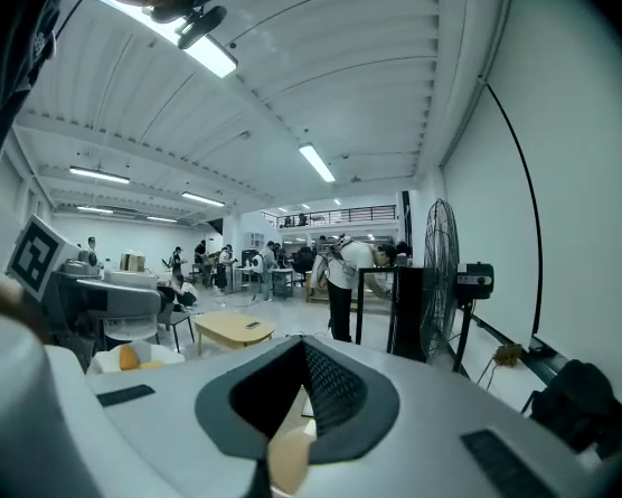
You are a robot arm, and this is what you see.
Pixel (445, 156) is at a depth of 196.9 cm.
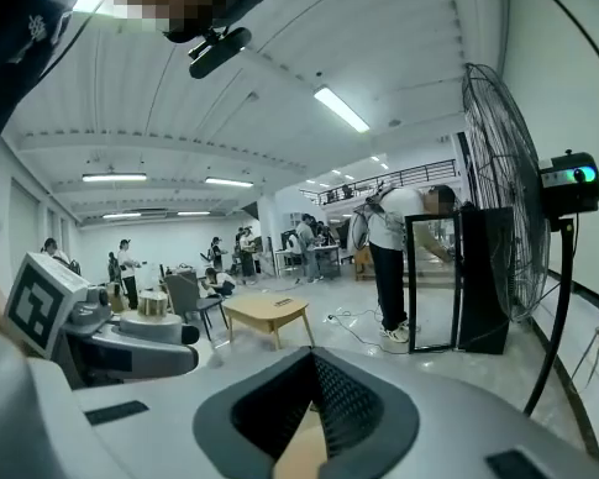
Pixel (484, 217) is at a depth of 89.6 cm.
